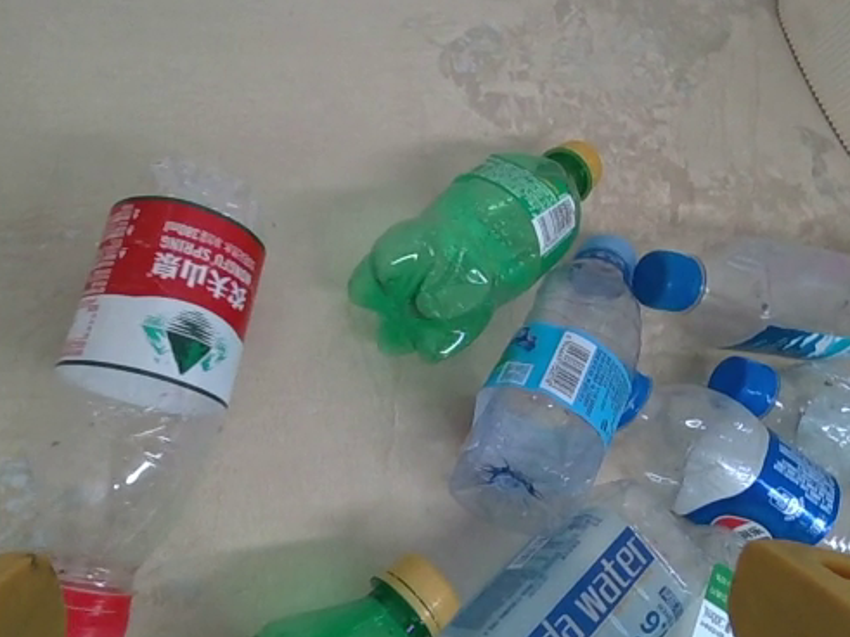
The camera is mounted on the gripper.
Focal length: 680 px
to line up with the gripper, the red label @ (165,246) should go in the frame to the right.
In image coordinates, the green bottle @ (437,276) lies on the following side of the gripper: right.
